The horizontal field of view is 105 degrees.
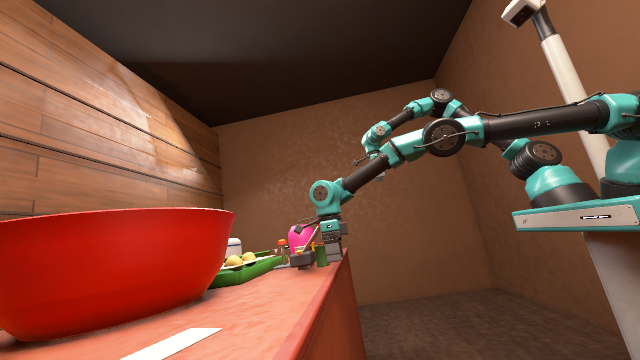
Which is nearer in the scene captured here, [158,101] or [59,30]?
[59,30]

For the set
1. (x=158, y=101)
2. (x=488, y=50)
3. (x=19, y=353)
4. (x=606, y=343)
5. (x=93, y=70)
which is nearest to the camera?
(x=19, y=353)

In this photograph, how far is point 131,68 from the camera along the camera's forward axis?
2384mm

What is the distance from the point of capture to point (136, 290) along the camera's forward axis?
0.50 meters

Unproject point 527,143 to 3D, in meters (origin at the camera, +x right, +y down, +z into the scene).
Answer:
(0.829, -0.146, 0.995)

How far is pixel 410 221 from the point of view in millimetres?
3064

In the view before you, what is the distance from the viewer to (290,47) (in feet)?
8.04

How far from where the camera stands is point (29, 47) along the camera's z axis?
1479 mm

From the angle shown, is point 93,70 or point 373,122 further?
point 373,122

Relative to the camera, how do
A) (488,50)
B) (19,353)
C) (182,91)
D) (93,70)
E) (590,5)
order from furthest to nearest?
(182,91) > (488,50) > (93,70) > (590,5) > (19,353)

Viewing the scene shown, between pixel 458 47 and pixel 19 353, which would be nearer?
pixel 19 353

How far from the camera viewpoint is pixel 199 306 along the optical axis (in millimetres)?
582

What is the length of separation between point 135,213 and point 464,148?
10.538 feet

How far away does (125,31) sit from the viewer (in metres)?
2.00

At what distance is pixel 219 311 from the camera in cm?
49.6

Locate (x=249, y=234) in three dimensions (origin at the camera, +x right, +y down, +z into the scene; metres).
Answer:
(-0.938, 0.725, 3.313)

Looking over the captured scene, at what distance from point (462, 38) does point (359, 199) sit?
2049mm

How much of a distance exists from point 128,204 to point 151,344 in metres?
2.02

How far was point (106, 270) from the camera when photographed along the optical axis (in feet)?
1.53

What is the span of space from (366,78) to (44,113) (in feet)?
9.61

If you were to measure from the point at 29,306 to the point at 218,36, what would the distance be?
2.33 metres

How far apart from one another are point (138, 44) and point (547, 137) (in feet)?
10.79

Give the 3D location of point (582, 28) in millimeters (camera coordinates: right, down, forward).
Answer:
(1446, -834, 1371)
